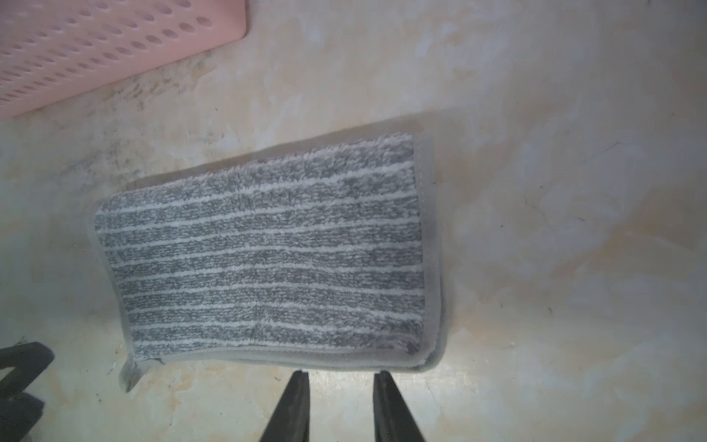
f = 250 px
Give your best guess for how wide the striped cloth is. A rough figure will do.
Answer: That'd be about 11 centimeters.
For this image, determine the depth of the striped cloth. A rough figure will do.
Answer: Around 16 centimeters.
Checking: how far is the striped cloth located at (x=271, y=253) from the pink basket located at (x=72, y=45)? A rough figure will do.
Answer: About 19 centimeters.
